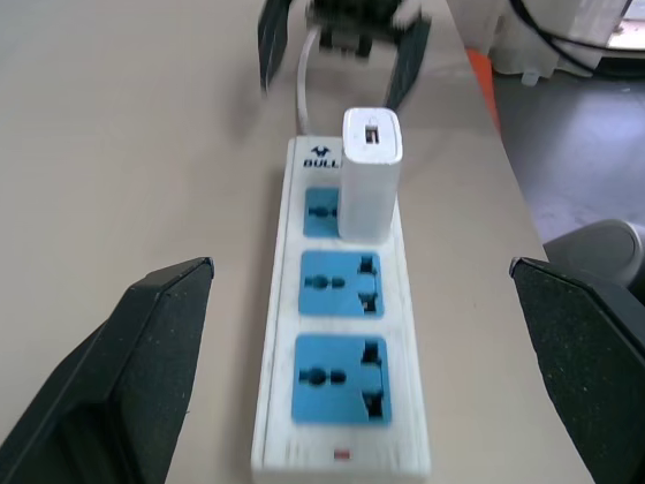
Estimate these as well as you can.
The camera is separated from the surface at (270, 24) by 28 cm.
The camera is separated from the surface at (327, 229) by 22 cm.
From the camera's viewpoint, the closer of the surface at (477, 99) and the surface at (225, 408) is the surface at (225, 408).
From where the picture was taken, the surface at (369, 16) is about 28 cm away.
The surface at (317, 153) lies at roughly 25 cm from the camera.
